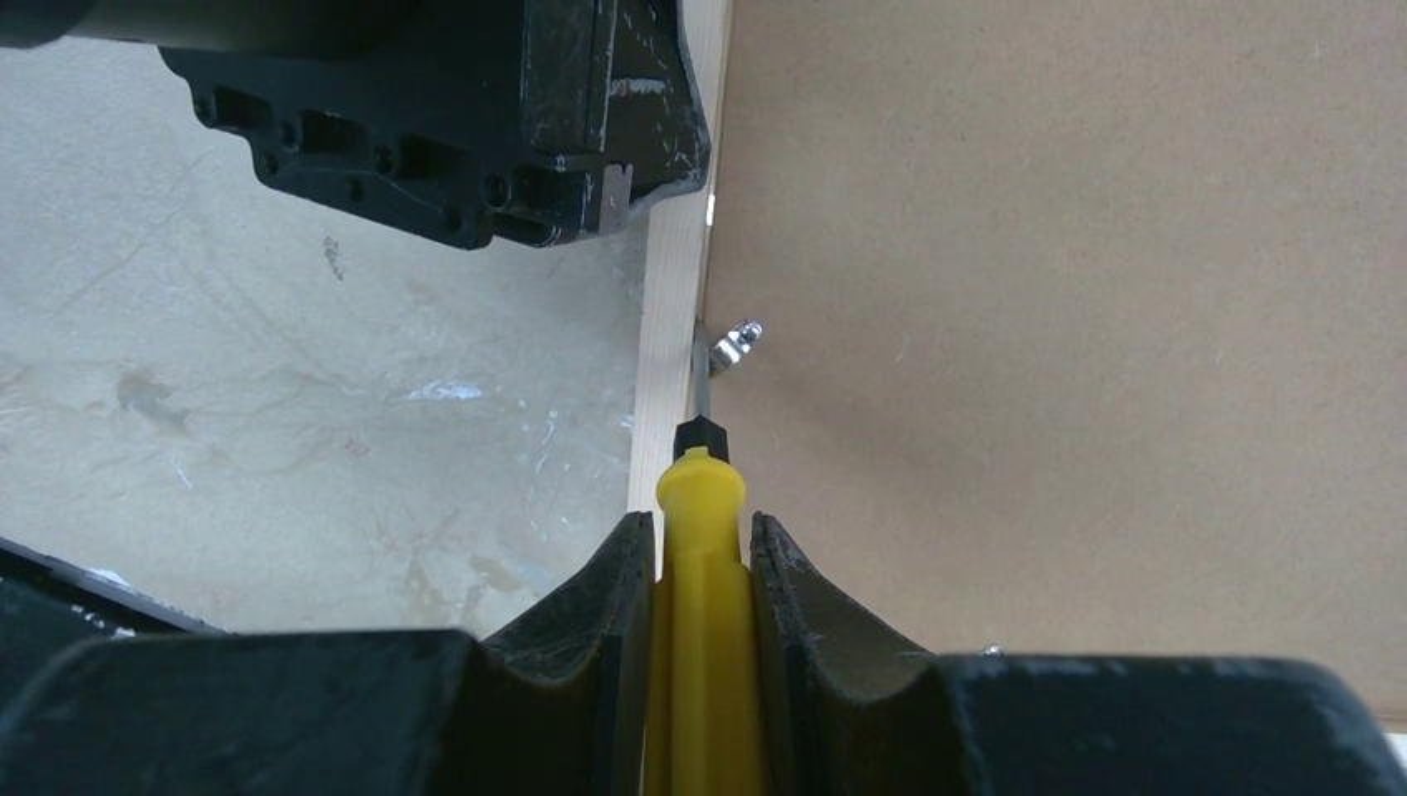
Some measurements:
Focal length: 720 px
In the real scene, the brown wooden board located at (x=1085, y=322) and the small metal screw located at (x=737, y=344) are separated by 0.10 m, point to point.
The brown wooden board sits 0.21 m from the camera.
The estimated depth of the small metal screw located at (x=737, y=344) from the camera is 0.21 m.
